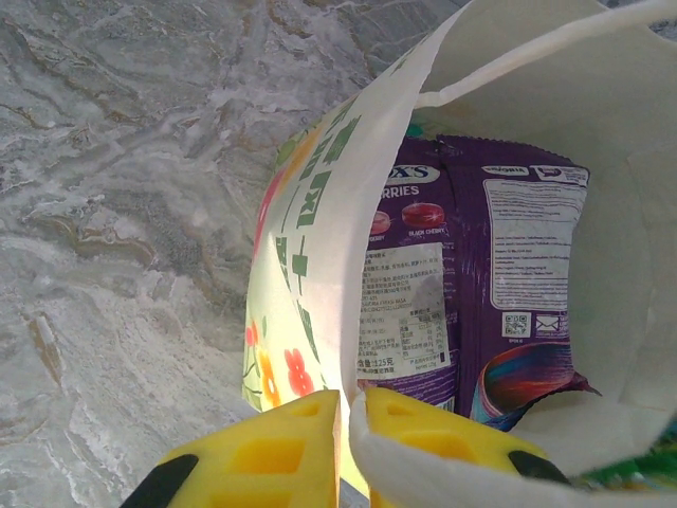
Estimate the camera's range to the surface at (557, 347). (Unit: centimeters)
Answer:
About 19.6 centimeters
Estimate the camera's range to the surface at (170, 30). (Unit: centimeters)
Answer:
About 34.5 centimeters
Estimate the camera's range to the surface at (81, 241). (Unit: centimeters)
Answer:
About 30.1 centimeters
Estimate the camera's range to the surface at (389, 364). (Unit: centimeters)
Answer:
About 18.5 centimeters
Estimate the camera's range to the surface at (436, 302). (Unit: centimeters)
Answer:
About 18.5 centimeters
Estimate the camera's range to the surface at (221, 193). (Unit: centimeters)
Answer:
About 34.2 centimeters
